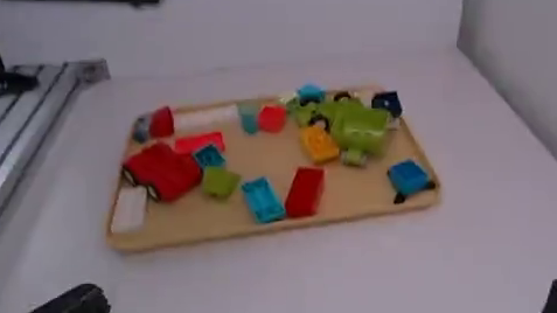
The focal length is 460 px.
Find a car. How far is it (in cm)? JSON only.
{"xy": [168, 174], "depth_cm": 53.3}
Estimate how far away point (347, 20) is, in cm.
79.5
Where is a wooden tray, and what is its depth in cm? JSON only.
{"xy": [355, 193], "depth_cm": 53.8}
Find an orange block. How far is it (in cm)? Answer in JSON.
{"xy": [319, 145], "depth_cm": 58.2}
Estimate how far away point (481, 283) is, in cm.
43.8
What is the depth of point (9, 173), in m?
0.53
